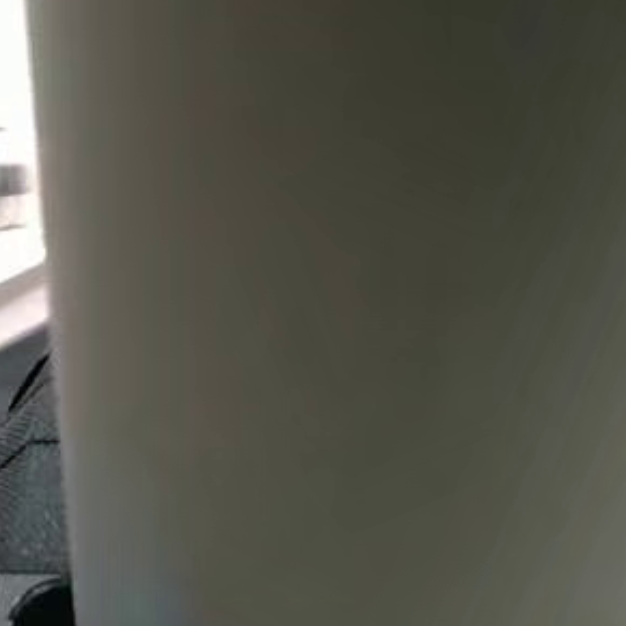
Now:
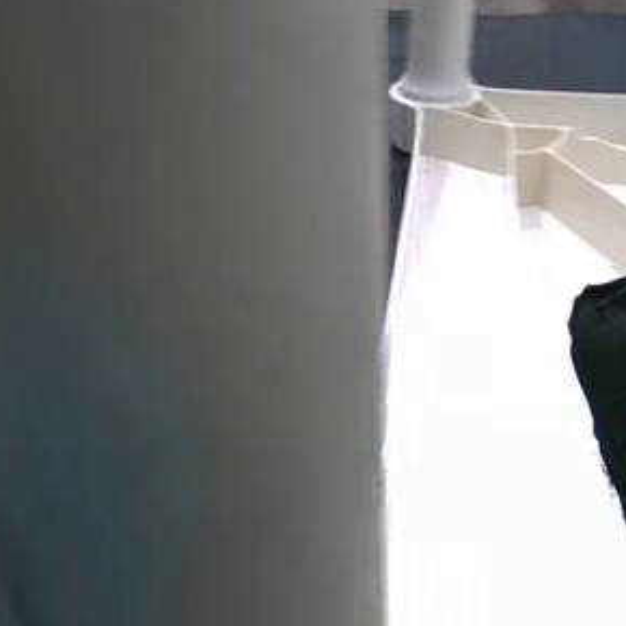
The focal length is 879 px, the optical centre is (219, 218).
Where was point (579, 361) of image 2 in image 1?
on the gripper
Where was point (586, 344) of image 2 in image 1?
on the gripper
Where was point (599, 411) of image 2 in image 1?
on the gripper
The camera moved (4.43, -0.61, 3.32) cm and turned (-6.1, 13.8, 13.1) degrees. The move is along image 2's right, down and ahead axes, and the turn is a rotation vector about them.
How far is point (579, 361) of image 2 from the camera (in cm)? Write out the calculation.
In image 1: it moves with the camera, so can't triangulate
Depth ~ 9.8 cm
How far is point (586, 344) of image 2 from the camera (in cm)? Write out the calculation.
In image 1: it moves with the camera, so can't triangulate
Depth ~ 9.7 cm
